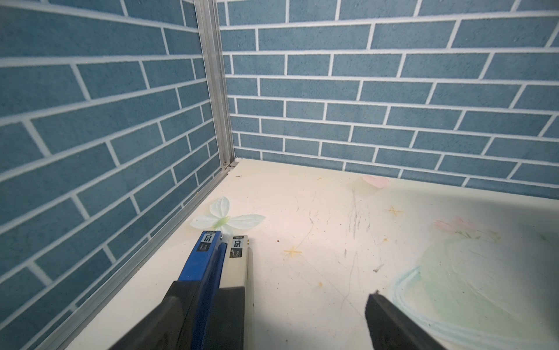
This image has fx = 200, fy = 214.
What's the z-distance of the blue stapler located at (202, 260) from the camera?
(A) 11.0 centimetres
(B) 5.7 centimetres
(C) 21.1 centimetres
(C)
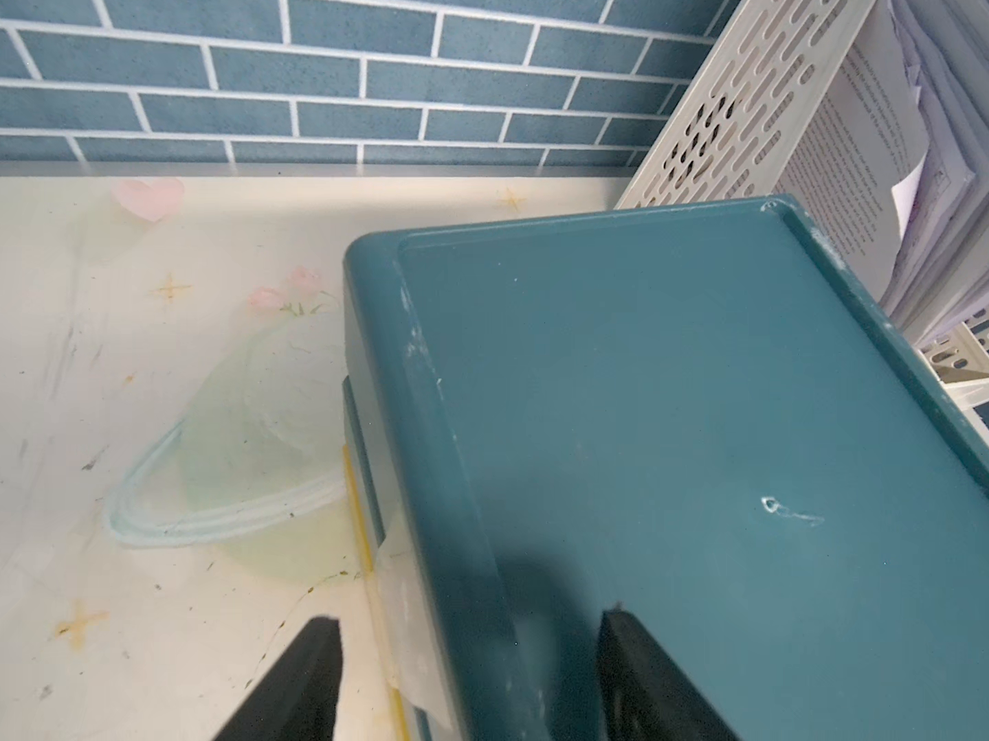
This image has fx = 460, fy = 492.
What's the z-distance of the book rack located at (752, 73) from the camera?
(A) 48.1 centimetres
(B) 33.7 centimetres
(B)
